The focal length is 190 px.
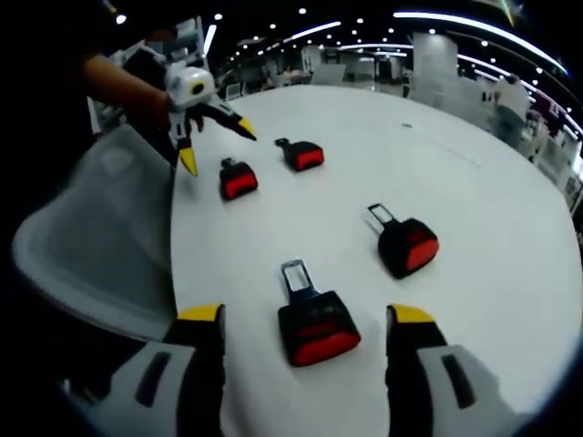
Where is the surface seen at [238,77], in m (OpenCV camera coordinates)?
(-1.765, -4.328, 4.313)

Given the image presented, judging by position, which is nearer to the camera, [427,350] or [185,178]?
[427,350]

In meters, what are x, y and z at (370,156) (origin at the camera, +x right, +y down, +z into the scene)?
(0.129, -0.118, 0.308)

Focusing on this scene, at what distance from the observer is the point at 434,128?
17.07 inches

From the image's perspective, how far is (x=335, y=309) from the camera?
0.113 metres

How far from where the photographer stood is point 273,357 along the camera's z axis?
11.6 centimetres

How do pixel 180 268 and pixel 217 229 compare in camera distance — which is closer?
pixel 180 268

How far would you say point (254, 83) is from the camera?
450.3 centimetres

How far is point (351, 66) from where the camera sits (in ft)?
13.498

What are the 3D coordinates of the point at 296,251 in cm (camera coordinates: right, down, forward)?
(-0.1, 2.8, 18.5)

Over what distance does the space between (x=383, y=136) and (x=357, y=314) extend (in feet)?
1.292

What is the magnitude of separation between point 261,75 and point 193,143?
227.82 inches

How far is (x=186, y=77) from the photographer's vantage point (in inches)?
7.41

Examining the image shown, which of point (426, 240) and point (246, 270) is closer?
point (426, 240)

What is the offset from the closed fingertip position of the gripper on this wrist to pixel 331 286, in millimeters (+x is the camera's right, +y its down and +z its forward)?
(24, -8, 29)

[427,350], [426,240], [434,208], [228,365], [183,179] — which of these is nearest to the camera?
[427,350]

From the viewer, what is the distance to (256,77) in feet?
14.650

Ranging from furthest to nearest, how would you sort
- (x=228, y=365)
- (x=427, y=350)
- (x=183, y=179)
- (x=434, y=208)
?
(x=183, y=179) → (x=434, y=208) → (x=228, y=365) → (x=427, y=350)

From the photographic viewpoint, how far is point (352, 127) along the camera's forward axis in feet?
1.391

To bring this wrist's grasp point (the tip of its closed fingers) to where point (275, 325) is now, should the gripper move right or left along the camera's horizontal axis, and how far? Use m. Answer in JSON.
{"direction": "left", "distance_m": 0.021}

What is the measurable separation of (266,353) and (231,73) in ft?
21.021

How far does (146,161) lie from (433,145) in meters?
0.639

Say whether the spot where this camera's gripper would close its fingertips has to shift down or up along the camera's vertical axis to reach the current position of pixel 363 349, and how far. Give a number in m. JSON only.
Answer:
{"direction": "down", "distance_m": 0.031}

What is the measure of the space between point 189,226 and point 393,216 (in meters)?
0.259

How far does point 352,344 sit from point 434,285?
0.098 m

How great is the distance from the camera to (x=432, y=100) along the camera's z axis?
83.4 cm

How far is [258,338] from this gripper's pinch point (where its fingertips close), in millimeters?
45
